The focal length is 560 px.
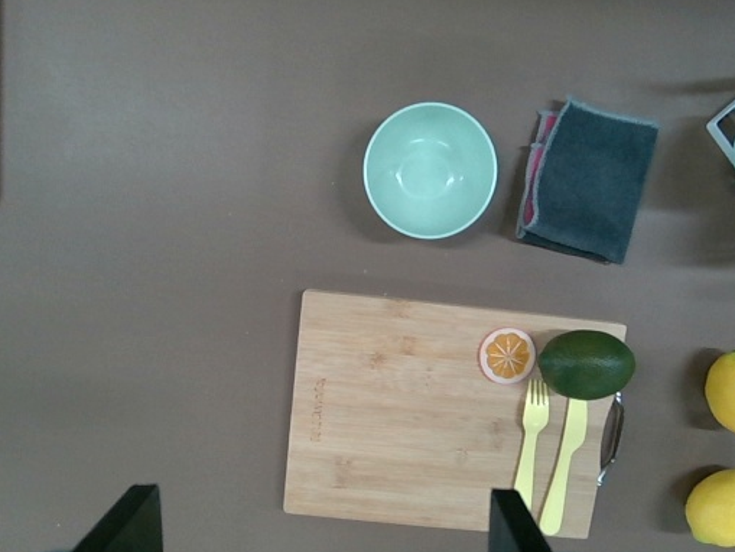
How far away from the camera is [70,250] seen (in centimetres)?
56.5

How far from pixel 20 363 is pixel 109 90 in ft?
0.97

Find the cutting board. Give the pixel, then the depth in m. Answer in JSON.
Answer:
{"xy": [407, 405], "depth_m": 0.574}

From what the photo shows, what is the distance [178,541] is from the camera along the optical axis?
23.48 inches

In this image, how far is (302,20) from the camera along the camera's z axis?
1.792ft

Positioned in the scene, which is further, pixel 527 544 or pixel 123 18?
pixel 123 18

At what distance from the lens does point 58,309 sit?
0.57 meters

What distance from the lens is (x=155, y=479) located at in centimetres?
58.9

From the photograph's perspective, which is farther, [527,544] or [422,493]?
[422,493]

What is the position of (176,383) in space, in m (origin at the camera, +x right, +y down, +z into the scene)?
(-0.199, 0.113, 0.579)

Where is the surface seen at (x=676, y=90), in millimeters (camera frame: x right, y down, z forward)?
(307, -184, 557)

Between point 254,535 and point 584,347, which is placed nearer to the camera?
point 584,347

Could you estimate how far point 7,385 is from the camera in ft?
1.89

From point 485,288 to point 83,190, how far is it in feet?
1.37

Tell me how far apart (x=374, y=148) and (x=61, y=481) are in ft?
1.58

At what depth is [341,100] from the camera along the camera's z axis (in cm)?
55.4

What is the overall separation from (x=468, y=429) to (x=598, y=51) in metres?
0.40

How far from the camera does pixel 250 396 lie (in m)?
0.58
